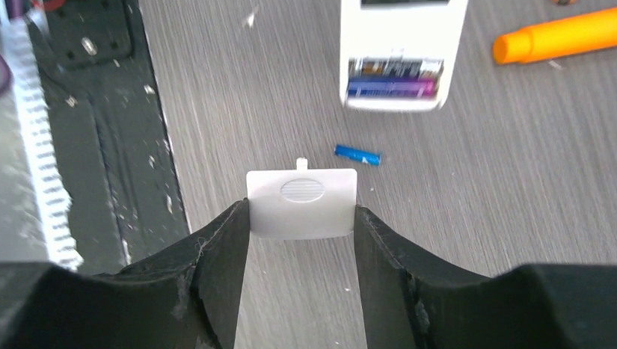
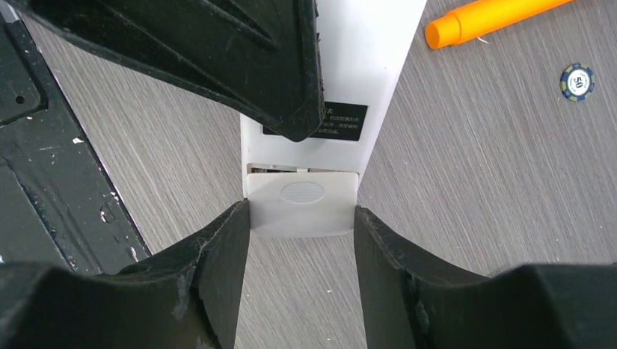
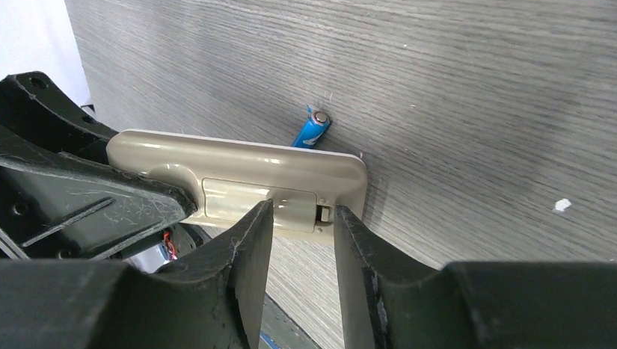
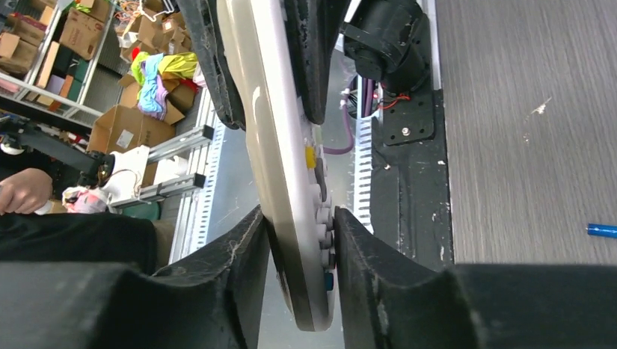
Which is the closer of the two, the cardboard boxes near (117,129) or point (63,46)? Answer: the cardboard boxes near (117,129)
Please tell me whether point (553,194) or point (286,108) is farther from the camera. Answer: Point (553,194), it's more distant.
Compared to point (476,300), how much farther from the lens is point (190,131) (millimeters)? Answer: Depth difference is 727 mm.
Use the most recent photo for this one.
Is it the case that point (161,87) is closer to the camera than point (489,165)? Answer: No
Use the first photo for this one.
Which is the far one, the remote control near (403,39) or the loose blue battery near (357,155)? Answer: Probably the loose blue battery.
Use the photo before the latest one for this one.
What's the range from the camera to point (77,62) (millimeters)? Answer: Maybe 541 mm.
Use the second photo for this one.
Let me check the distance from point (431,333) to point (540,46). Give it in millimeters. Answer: Estimated: 389 mm.
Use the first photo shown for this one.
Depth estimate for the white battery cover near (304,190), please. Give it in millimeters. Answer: Maybe 144 mm.
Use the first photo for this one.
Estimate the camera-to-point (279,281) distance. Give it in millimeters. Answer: I'd estimate 296 mm.
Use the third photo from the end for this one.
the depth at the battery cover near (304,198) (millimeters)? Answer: The battery cover near (304,198) sits about 144 mm away.
